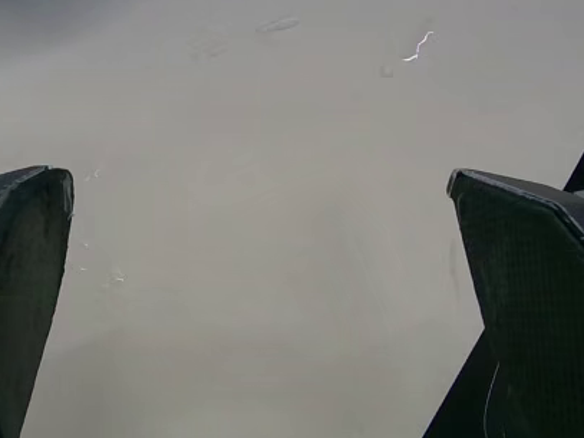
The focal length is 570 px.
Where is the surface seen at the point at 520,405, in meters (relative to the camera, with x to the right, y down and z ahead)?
(0.030, 0.025, 0.079)

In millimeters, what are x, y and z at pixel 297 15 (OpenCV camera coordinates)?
(2, -66, 182)

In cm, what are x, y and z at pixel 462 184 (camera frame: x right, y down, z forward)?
(2.8, -0.6, 9.7)

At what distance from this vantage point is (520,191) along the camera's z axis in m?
0.081

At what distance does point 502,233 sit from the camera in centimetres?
8.4

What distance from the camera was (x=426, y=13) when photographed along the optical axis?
7.54 inches

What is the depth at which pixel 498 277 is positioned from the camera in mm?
85

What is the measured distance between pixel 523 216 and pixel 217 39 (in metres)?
0.121

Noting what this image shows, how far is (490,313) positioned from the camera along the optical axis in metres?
0.087

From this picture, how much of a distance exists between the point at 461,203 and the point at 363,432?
0.197 ft

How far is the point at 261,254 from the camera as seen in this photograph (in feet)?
0.463

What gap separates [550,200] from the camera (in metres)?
0.076

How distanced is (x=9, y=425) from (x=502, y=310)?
68 millimetres

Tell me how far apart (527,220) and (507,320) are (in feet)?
0.049

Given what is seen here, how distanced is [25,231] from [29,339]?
1.5cm

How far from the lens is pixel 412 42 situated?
0.185m

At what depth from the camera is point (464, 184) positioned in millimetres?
97
